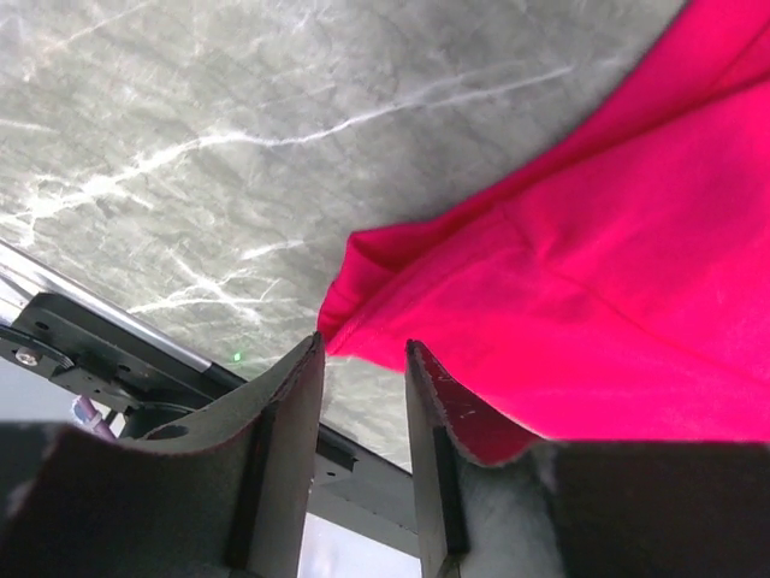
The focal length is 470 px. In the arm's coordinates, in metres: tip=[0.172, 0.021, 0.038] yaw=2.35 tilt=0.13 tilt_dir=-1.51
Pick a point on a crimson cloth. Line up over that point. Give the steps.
Crimson cloth: at (592, 294)
Where the gripper would land: (375, 287)
Gap right in the image ≈ 0.074 m
Gap up in the image ≈ 0.006 m
Image right, in the arm's axes = (cos(yaw), sin(yaw)) = (cos(2.35), sin(2.35)) = (-0.703, 0.711)
Image up, in the arm's axes = (-sin(yaw), cos(yaw)) = (-0.711, -0.703)
Move = gap right × image right + gap up × image up = 0.074 × (-0.703, 0.711) + 0.006 × (-0.711, -0.703) = (-0.056, 0.048) m
Goal = tip + move = (0.172, 0.021) + (-0.056, 0.048) = (0.116, 0.069) m
Distance to move = √((-0.056)² + 0.048²) = 0.074 m
Lined up before moving (within 0.02 m)? 0.074 ≥ 0.02, so no
